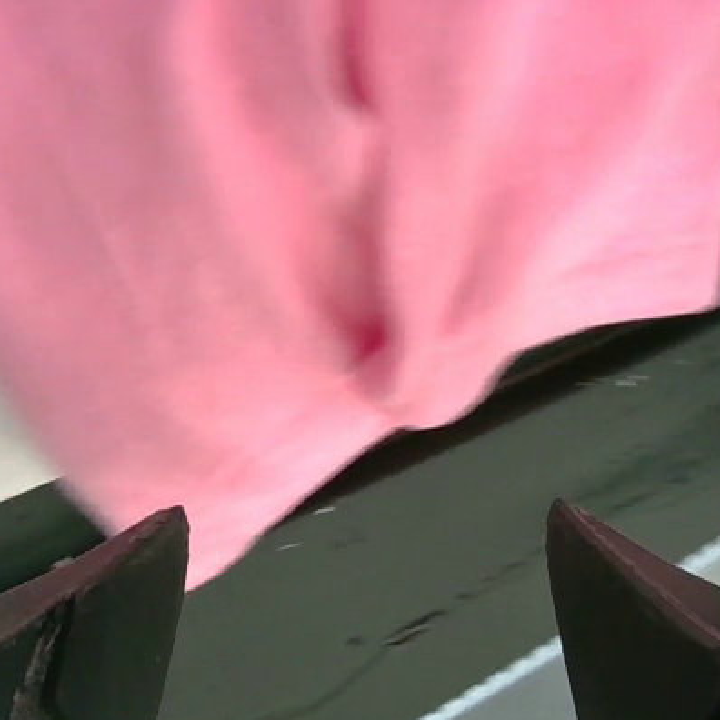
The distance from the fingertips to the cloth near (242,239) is 73 mm.
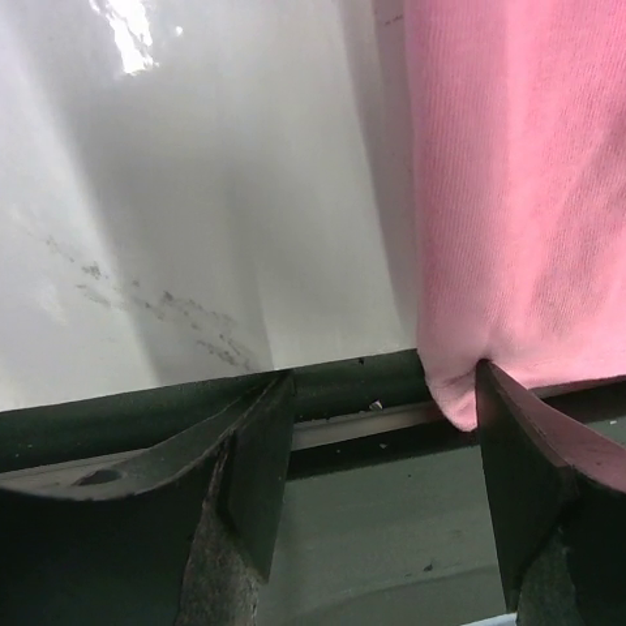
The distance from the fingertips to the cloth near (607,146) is 84 mm.
